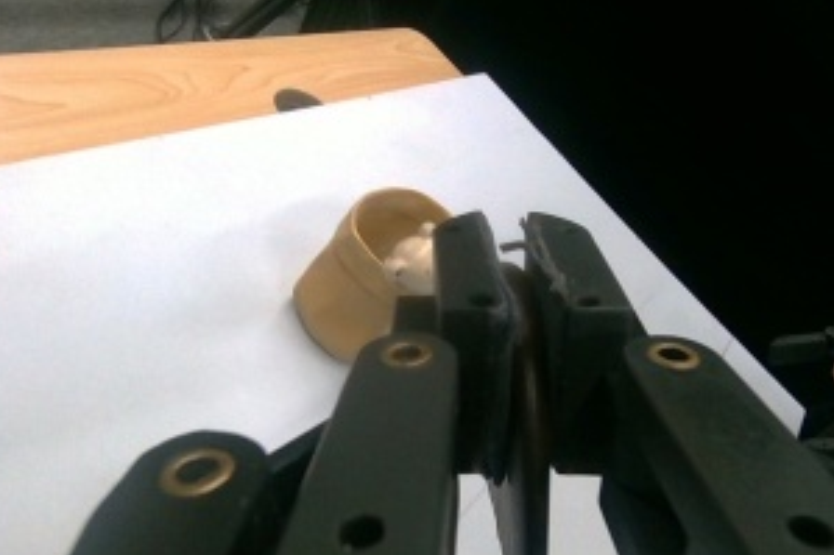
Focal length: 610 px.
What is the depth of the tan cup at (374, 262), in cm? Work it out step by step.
Real size ≈ 10.4 cm
Opposite edges: (317, 341), (423, 197)
Apparent size = √((423 - 317)² + (341 - 197)²) = 179 px
Distance = focal length · real size / apparent size = 610 · 10.4 / 179 = 35.4 cm
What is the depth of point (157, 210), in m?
0.348
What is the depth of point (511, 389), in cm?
9.5
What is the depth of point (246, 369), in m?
0.324
